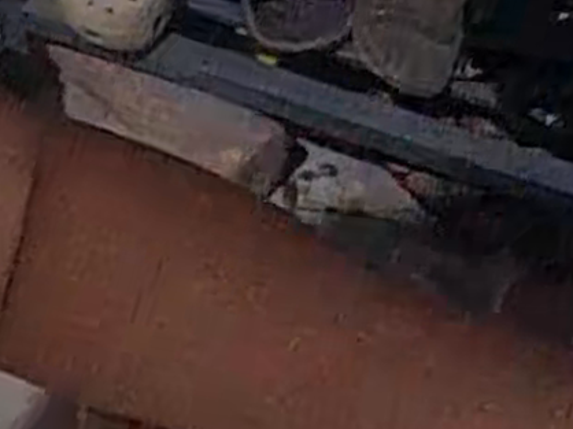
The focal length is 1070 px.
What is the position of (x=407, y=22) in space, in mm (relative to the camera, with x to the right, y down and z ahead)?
(105, -166, 920)

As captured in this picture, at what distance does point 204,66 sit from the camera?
92.1 centimetres

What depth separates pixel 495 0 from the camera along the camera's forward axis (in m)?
0.900

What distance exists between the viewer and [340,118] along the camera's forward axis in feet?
3.041

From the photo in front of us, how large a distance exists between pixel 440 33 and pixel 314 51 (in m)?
0.110

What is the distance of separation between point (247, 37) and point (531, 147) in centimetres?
26.7

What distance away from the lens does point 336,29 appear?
0.933 m

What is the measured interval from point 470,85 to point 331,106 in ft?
0.393

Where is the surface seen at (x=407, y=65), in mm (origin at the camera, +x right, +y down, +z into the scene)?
(105, -129, 924)

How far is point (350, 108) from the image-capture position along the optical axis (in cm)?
92.6

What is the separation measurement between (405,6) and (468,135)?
12.3 cm

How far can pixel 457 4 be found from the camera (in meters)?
0.914

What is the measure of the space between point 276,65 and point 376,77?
8.8 centimetres

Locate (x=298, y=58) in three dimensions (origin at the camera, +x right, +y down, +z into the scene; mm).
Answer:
(10, -137, 934)

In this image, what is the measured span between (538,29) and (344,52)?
16.4 centimetres

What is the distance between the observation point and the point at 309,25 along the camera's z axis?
0.941 meters

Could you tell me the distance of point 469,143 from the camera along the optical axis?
0.904 metres

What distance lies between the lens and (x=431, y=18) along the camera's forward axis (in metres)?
0.914
